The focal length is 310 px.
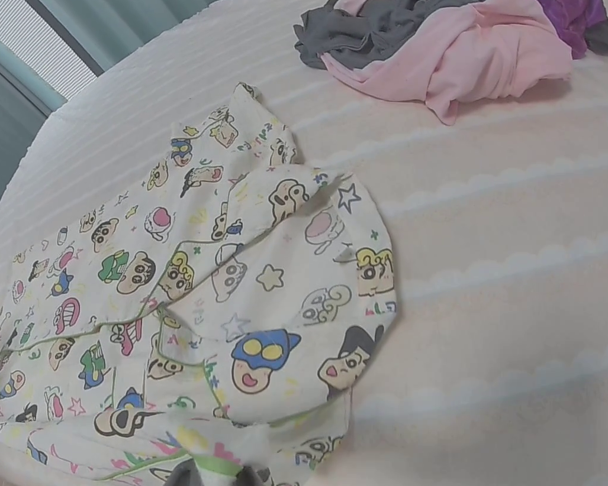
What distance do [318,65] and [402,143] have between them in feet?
0.686

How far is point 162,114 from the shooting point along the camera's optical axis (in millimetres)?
539

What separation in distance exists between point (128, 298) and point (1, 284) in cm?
45.1

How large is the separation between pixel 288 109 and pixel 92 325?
36.2 cm

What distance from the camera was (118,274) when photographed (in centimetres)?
32.0

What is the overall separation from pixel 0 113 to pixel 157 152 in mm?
1908

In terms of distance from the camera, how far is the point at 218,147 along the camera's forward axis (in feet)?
1.214

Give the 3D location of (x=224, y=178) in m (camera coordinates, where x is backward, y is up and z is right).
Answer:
(-0.336, 0.074, -0.085)

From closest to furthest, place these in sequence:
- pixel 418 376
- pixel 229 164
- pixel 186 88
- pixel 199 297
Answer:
pixel 418 376
pixel 199 297
pixel 229 164
pixel 186 88

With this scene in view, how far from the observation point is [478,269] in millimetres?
222

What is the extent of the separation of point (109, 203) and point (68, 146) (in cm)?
50.5

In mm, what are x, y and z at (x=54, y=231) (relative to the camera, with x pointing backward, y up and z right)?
(-445, 41, -450)

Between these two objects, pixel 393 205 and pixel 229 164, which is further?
pixel 229 164

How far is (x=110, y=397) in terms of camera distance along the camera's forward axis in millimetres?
221

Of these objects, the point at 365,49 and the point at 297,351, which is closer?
the point at 297,351

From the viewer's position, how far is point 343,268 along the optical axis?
0.242 meters

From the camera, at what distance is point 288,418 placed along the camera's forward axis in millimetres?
181

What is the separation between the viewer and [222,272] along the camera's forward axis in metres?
0.279

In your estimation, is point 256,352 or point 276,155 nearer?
point 256,352

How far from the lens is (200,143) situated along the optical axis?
40.2cm

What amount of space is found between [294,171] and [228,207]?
7.6cm

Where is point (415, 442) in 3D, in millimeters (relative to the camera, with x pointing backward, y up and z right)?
(-168, -116, 77)

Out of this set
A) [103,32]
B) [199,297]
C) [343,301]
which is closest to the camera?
[343,301]
